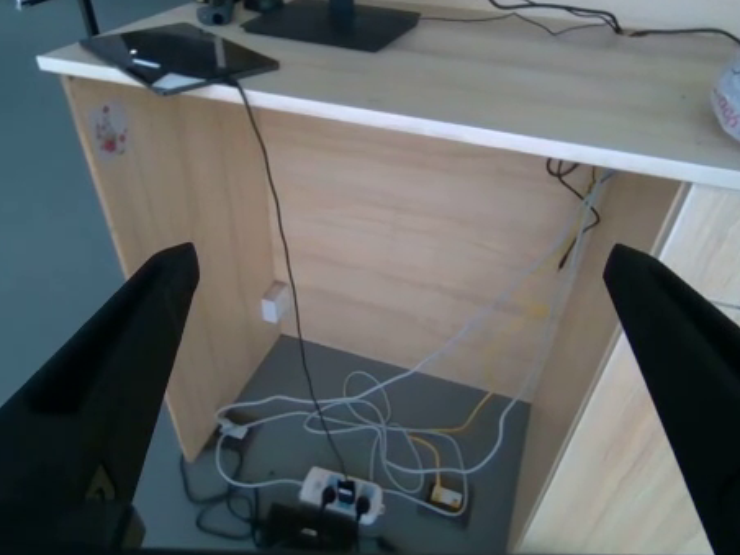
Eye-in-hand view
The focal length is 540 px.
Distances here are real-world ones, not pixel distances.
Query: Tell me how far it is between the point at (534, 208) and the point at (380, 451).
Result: Close to 60.9 centimeters.
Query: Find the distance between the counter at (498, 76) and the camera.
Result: Close to 61.0 centimeters.
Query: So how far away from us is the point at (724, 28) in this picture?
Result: Its depth is about 73.5 centimeters.
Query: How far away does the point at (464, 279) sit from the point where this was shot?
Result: I'd estimate 112.3 centimeters.
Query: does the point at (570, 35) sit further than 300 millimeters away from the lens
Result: Yes
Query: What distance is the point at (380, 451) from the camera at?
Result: That's 118.0 centimeters.
